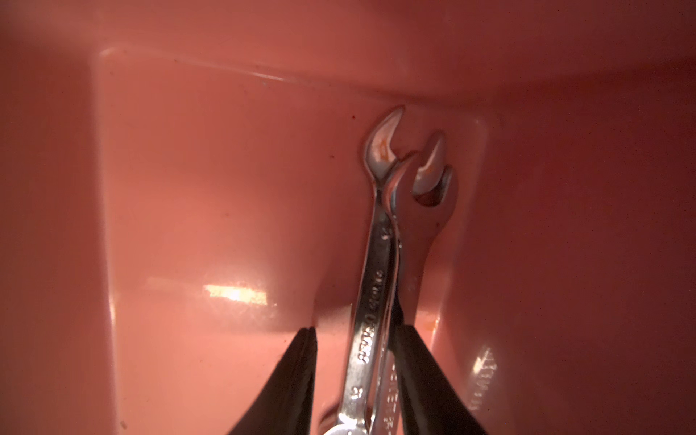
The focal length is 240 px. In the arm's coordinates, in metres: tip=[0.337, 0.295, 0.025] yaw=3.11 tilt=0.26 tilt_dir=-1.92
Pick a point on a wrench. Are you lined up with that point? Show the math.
Wrench: at (371, 325)
Going straight down, the gripper lands at: (346, 344)
Gap right in the picture: about 0.010 m
Gap up in the picture: about 0.008 m
Picture right, in the arm's axes = (cos(yaw), sin(yaw)) = (cos(3.11), sin(3.11)) = (-1.000, 0.032)
Picture up, in the arm's axes = (-sin(yaw), cos(yaw)) = (-0.032, -1.000)
Move = gap right * picture right + gap up * picture up = 0.010 * (-1.000, 0.032) + 0.008 * (-0.032, -1.000) = (-0.010, -0.008) m
New position = tip + move = (0.337, 0.295) + (-0.010, -0.008) = (0.327, 0.287) m
Length of the move = sqrt((-0.010)^2 + (-0.008)^2) = 0.013 m
Lined up (within 0.02 m)? 0.013 < 0.02, so yes
